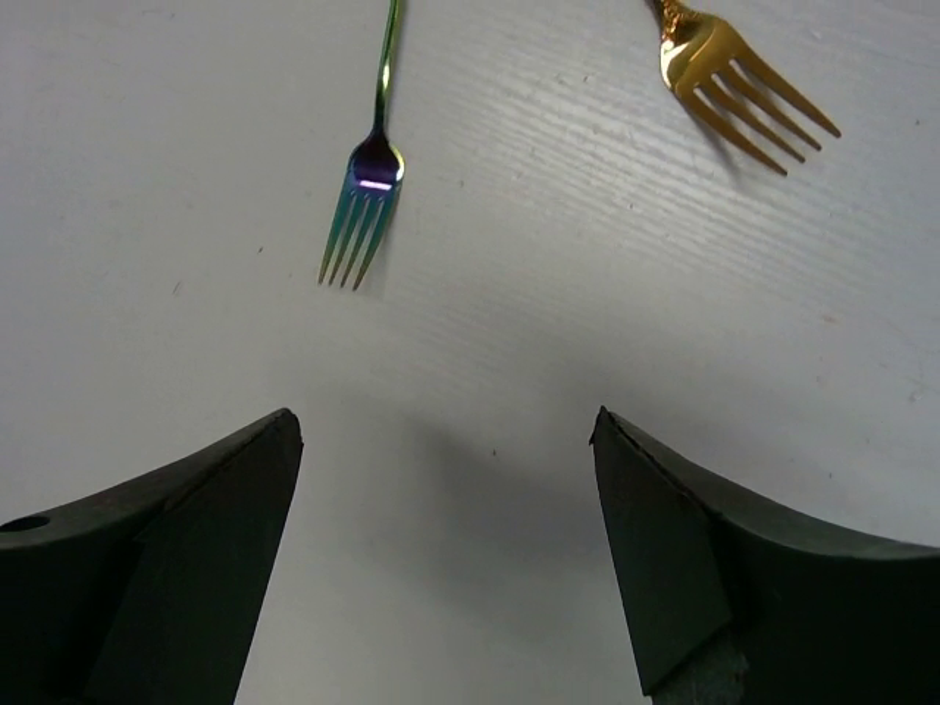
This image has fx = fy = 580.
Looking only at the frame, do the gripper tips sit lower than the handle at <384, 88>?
Yes.
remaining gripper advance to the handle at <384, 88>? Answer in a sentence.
Counting only the direction the gripper points, the handle at <384, 88> is ahead of the jaw tips by 0.140m.
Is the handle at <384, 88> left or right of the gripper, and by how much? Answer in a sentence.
To line the gripper up with the handle at <384, 88>, it needs to move 0.028m to the left.
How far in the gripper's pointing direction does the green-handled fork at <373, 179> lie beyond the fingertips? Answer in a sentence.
The approach depth from the fingertips to the green-handled fork at <373, 179> is about 0.118m.
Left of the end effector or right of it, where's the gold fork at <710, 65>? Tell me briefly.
The gold fork at <710, 65> lies to the gripper's right.
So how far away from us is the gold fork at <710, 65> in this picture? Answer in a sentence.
The camera is separated from the gold fork at <710, 65> by 0.195m.
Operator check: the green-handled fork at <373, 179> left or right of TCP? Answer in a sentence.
The side of the gripper that the green-handled fork at <373, 179> is on is the left.
